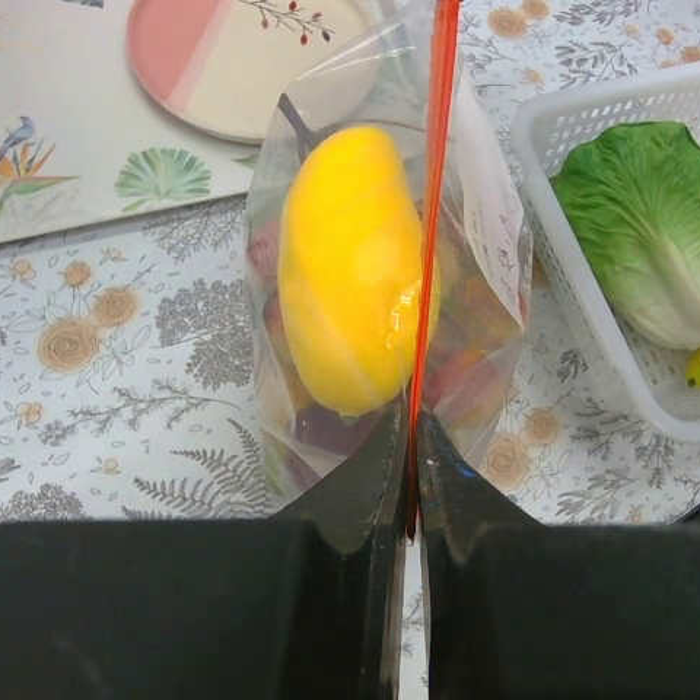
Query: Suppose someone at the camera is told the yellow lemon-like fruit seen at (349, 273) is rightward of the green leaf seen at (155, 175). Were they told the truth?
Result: Yes.
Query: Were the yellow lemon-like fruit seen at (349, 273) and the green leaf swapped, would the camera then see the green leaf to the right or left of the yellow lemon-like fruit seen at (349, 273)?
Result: Right.
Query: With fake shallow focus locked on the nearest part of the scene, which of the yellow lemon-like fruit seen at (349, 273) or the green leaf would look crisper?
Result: The yellow lemon-like fruit.
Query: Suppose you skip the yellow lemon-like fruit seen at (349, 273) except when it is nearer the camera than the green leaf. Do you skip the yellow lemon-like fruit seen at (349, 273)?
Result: No.
